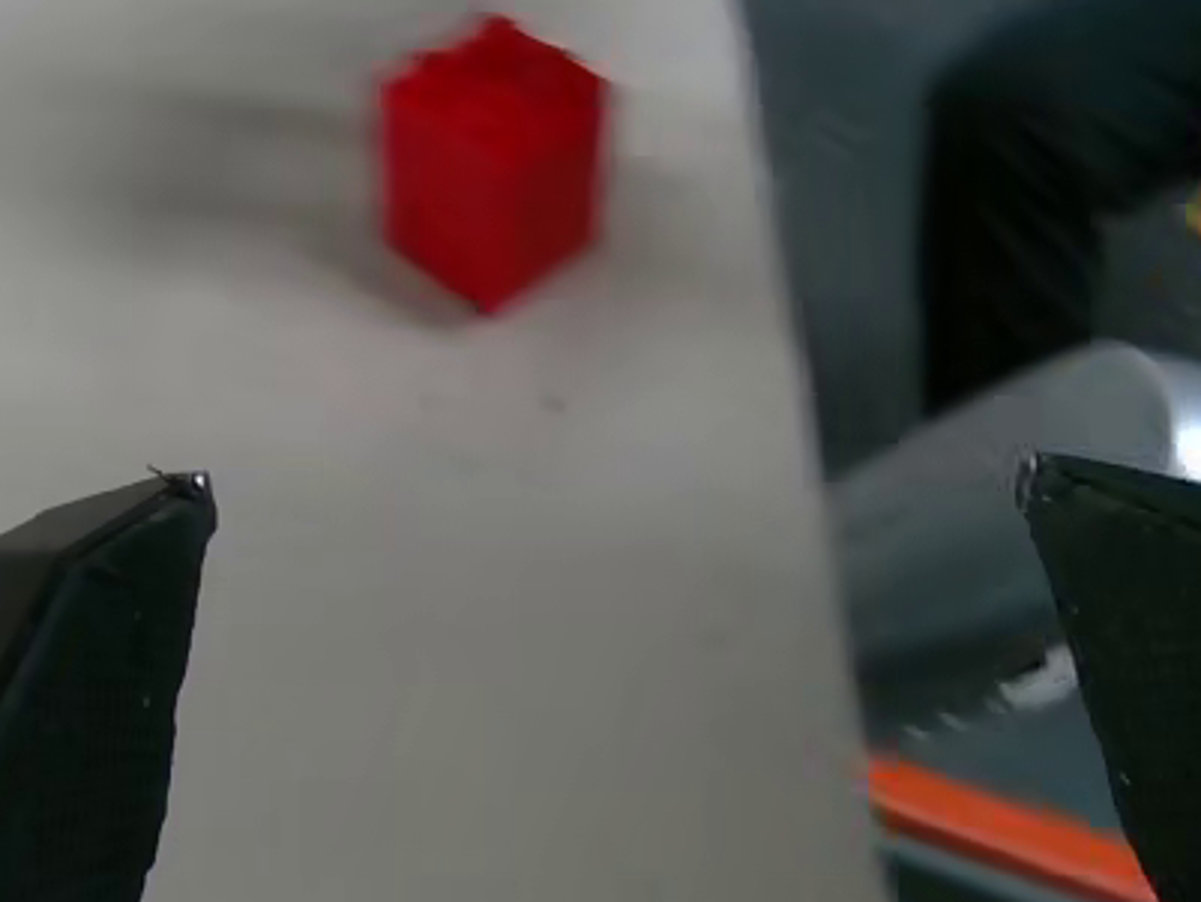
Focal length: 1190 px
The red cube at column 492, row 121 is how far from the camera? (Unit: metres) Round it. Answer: 0.19
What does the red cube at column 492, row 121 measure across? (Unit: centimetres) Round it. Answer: 4
